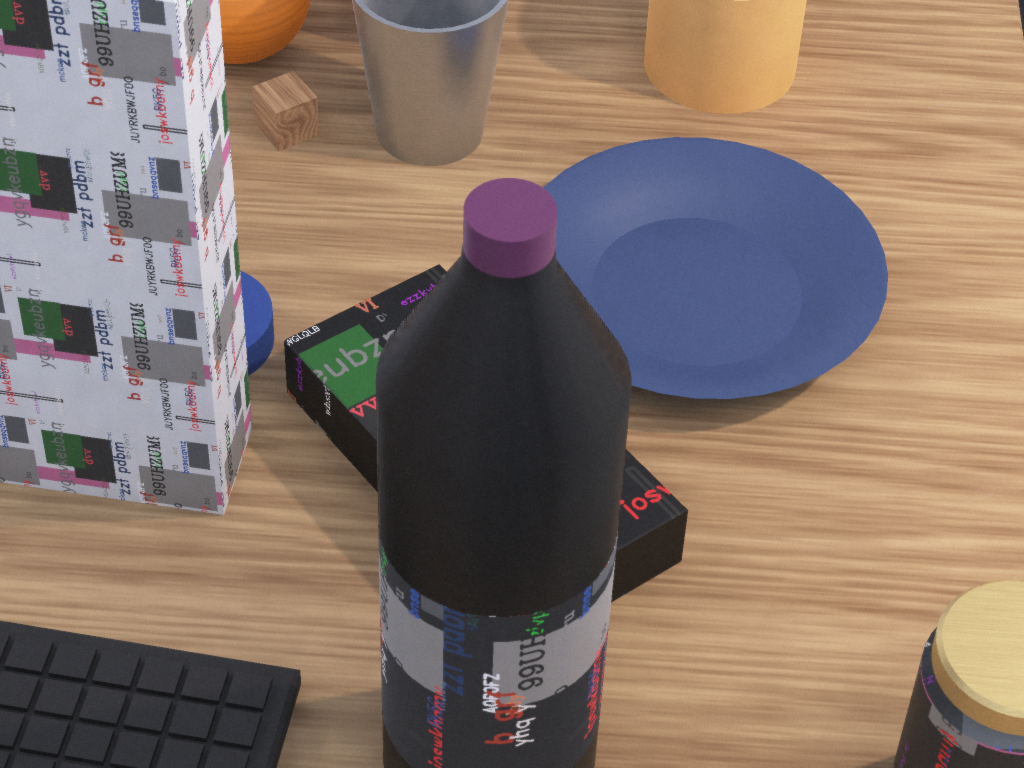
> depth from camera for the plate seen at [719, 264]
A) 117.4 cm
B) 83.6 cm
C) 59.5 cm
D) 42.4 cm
A
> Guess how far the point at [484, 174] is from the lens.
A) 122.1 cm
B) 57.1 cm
A
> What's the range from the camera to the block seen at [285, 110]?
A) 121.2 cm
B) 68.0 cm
A
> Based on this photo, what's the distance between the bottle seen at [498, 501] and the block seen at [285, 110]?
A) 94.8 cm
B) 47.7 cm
B
